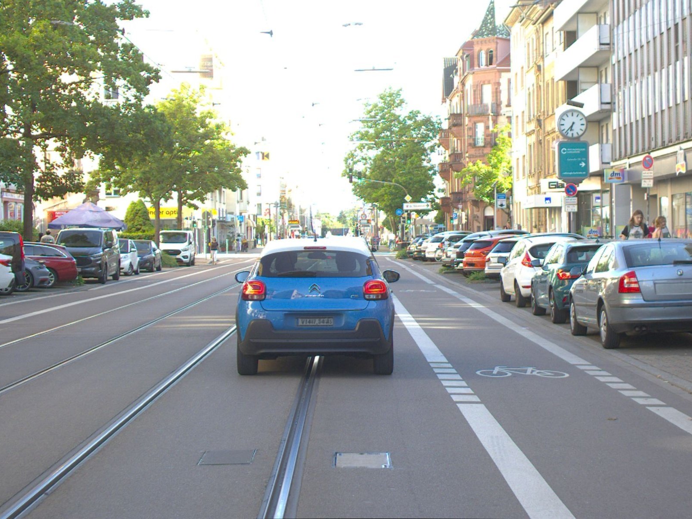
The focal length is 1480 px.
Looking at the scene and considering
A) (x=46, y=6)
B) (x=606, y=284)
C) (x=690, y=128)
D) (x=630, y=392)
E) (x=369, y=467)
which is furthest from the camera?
(x=690, y=128)

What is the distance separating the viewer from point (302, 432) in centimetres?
1169

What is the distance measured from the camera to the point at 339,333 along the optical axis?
15080mm

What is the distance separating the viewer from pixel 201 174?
78.5 m

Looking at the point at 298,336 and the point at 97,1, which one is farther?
the point at 97,1

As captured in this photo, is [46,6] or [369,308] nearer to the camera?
[369,308]

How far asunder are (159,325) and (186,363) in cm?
785

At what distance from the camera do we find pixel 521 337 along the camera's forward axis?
881 inches

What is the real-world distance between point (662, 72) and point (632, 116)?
644 cm

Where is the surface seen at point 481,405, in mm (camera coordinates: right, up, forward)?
(1237, -1326, 13538)

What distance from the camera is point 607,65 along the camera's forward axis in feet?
246

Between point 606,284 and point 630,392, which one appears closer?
point 630,392

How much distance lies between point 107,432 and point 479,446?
2.94 meters

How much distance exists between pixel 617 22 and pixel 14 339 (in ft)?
181

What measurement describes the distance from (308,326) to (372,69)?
157 ft

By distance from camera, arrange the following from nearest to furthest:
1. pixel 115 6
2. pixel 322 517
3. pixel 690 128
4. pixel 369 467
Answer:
pixel 322 517
pixel 369 467
pixel 115 6
pixel 690 128

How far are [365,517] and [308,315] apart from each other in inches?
281

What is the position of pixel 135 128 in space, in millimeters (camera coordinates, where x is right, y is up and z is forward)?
(-6777, 4192, 47762)

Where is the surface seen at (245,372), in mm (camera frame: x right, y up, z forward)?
(-1131, -1263, 16665)

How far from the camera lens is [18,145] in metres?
45.9

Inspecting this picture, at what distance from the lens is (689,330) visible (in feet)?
62.6

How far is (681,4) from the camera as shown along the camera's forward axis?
56088 millimetres

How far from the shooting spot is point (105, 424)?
12.1m
